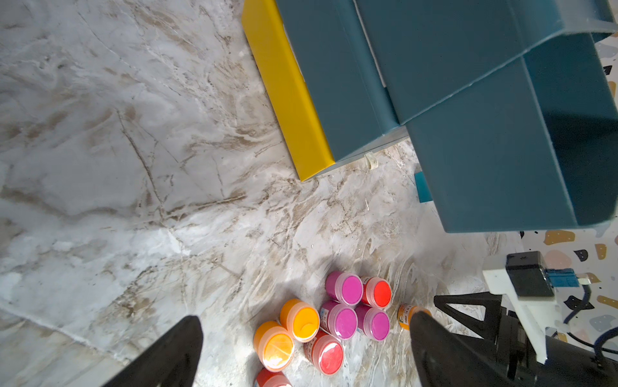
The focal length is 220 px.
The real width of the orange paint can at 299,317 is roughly 0.042 meters.
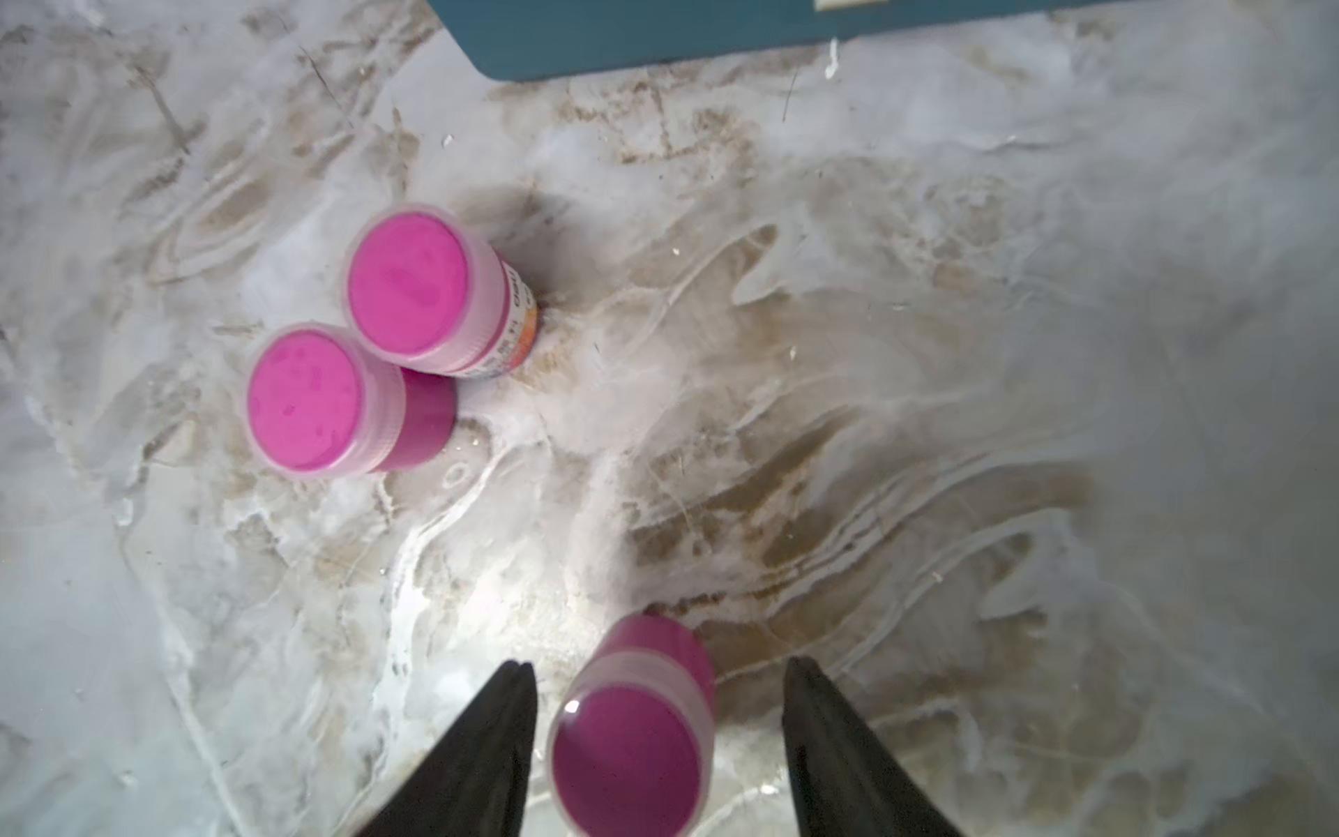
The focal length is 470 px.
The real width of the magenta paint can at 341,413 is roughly 0.030 meters.
